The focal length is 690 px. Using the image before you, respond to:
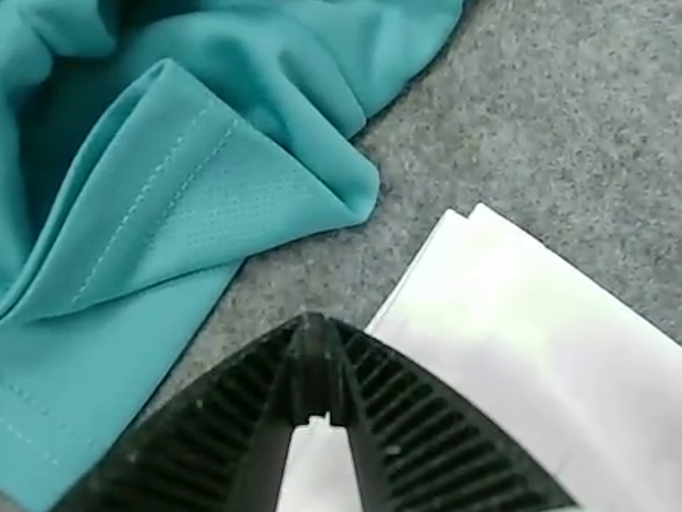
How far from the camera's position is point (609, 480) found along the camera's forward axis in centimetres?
15.8

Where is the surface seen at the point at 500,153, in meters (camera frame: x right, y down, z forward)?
(0.038, -0.025, 0.164)

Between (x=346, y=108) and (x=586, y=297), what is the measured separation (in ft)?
0.234

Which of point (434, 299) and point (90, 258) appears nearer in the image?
point (90, 258)

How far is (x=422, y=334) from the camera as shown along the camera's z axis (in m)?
0.159

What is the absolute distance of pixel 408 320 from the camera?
0.159 metres

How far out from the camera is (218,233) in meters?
0.148

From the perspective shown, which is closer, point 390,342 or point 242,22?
point 242,22

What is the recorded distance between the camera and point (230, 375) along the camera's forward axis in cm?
11.0

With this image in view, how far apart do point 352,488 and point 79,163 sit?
89 millimetres

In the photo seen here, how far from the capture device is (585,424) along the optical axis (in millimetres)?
159

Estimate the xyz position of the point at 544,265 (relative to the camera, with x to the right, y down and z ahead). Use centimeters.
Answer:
(4.8, 0.2, 16.2)

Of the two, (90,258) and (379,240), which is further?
(379,240)

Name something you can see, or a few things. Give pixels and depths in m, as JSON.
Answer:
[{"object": "crumpled teal shirt", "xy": [114, 137], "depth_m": 0.131}]

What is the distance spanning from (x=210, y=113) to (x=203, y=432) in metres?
0.064

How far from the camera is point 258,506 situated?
0.098m

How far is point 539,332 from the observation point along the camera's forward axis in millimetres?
160

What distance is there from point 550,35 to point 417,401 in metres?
0.108
